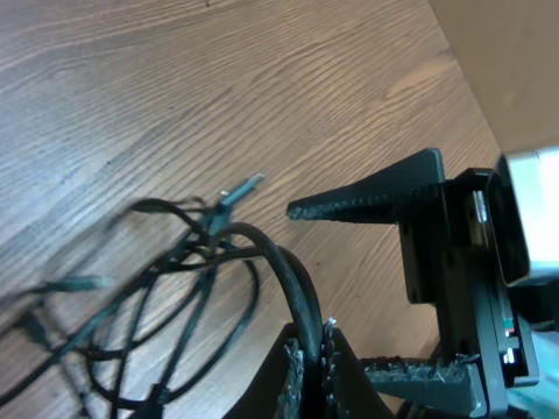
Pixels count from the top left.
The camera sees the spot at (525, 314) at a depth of 15.1 centimeters.
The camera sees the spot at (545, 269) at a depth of 10.5 centimeters.
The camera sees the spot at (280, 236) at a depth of 46.4 centimeters.
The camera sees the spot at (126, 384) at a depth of 35.9 centimeters.
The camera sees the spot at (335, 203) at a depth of 18.7 centimeters.
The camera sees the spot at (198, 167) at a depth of 42.5 centimeters.
